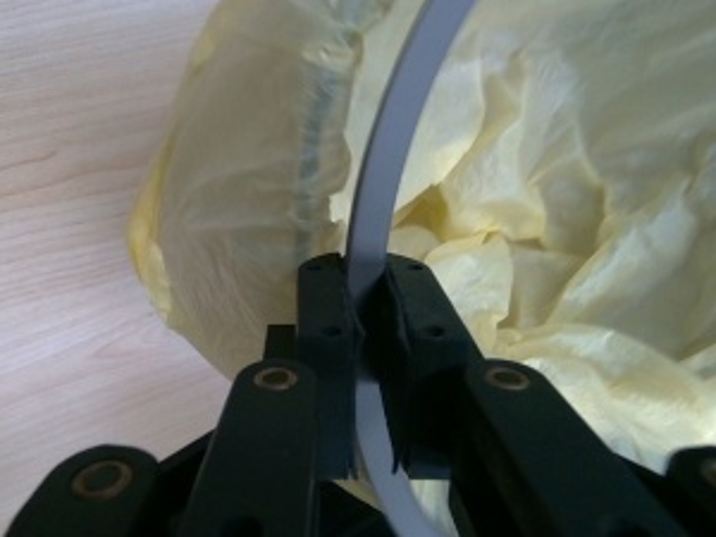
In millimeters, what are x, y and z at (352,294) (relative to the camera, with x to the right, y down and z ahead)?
(-1, 5, 95)

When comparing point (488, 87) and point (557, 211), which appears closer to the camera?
point (488, 87)

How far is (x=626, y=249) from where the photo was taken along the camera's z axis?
0.226 m

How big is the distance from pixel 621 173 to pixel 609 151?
1.1cm

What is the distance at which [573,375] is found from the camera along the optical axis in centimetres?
19.6

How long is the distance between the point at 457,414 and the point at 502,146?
0.578ft

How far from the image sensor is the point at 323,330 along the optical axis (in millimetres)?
78

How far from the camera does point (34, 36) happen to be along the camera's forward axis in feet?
0.895

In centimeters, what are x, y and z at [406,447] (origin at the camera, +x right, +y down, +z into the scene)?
(0.7, 2.7, 7.8)

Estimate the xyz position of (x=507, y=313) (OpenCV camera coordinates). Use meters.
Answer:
(0.064, 0.020, 0.231)

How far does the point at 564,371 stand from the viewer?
195 millimetres

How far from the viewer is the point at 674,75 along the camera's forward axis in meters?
0.214

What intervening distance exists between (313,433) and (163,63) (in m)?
0.311

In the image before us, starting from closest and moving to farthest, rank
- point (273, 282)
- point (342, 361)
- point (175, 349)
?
point (342, 361)
point (273, 282)
point (175, 349)

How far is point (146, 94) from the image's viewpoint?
0.308 metres

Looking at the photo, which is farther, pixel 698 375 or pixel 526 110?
pixel 526 110

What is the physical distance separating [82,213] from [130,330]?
8.2cm

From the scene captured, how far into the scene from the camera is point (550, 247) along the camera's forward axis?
0.816 ft

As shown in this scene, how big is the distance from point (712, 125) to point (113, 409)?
36.0 centimetres

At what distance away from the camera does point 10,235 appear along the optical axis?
28.5 centimetres

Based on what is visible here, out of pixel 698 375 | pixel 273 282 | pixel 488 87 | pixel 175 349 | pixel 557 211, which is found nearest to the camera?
pixel 273 282

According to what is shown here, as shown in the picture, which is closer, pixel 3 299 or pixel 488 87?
pixel 488 87

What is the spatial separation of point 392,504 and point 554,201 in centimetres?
18.3
